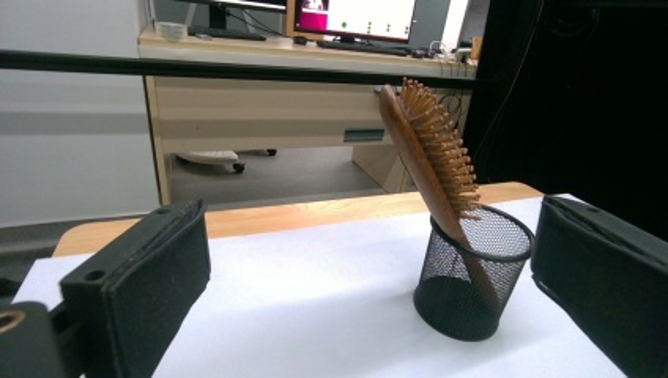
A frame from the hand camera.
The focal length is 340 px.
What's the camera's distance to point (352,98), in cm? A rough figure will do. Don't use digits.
one hundred fifty-two centimetres
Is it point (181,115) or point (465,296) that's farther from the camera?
point (181,115)
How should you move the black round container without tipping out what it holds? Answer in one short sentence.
Grip it gently around its sides and keep it upright as you move it slowly.
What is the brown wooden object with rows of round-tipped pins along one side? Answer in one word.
Hairbrush
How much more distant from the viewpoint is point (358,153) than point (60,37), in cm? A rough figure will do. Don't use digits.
one hundred fourteen centimetres
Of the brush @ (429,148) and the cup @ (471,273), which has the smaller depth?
the brush
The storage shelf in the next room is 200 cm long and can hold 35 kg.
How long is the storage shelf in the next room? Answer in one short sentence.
The storage shelf is 200 cm long.
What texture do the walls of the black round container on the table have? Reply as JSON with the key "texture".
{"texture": "mesh"}
